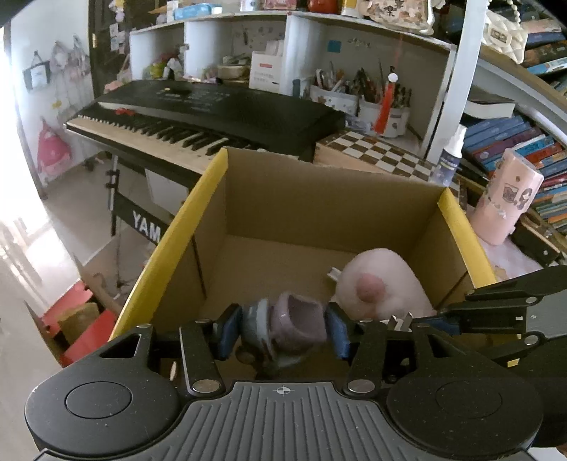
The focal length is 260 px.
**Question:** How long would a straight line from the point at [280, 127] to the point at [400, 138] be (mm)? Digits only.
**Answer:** 367

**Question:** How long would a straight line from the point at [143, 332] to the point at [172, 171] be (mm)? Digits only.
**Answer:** 423

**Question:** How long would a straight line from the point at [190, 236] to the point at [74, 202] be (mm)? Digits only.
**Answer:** 1987

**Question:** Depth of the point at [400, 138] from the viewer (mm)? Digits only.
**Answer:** 637

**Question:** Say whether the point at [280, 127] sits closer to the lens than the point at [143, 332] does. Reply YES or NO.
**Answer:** NO.

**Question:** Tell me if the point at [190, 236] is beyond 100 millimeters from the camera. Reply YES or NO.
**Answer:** YES.

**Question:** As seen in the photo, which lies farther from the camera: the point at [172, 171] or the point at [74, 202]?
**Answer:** point at [74, 202]

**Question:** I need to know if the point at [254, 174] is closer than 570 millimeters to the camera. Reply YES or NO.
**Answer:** YES.

